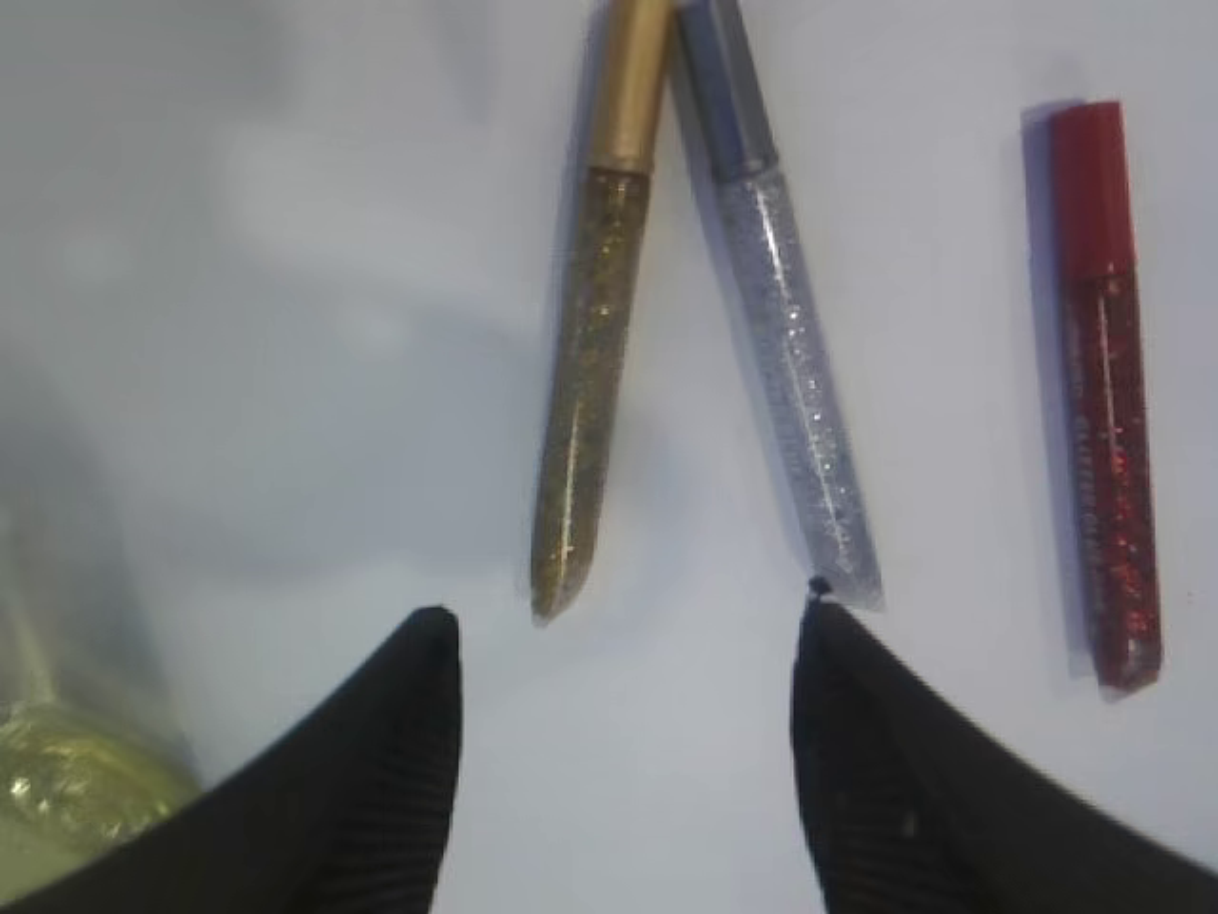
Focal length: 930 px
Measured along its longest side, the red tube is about 13cm.
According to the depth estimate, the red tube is 18cm from the camera.
